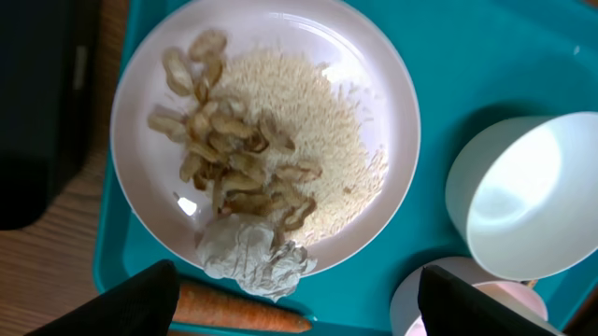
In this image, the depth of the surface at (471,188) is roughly 19 cm.
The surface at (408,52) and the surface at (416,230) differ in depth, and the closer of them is the surface at (408,52).
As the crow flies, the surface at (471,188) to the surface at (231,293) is 19 cm.
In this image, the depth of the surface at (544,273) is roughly 21 cm.
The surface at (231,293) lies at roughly 24 cm from the camera.
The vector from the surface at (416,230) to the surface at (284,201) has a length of 12 cm.
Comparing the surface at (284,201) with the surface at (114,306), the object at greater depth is the surface at (284,201).
